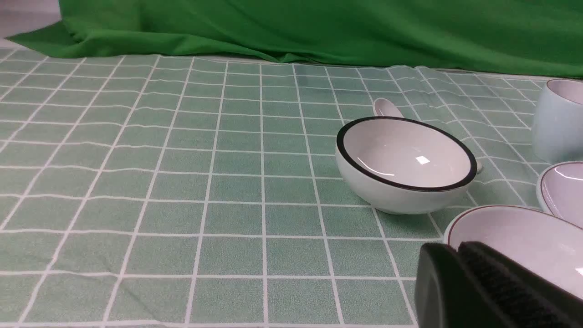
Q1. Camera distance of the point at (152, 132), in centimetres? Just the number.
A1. 42.0

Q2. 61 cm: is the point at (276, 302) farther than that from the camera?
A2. No.

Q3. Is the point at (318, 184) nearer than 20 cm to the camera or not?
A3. No.

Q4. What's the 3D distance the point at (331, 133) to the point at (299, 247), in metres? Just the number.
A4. 0.181

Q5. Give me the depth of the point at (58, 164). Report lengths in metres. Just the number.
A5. 0.363

